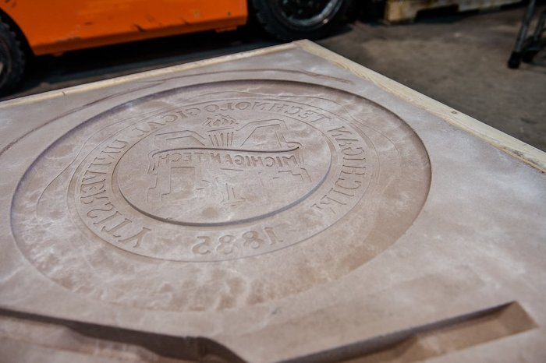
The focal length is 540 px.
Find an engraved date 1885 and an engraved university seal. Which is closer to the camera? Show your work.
Engraved date 1885: at (235, 242), depth ≈ 101.6 cm
Engraved university seal: at (220, 195), depth ≈ 112.8 cm
Compare the depths: 101.6 < 112.8
Closer to the camera: engraved date 1885
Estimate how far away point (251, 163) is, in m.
1.226
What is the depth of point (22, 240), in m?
1.047
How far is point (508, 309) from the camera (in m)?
0.870
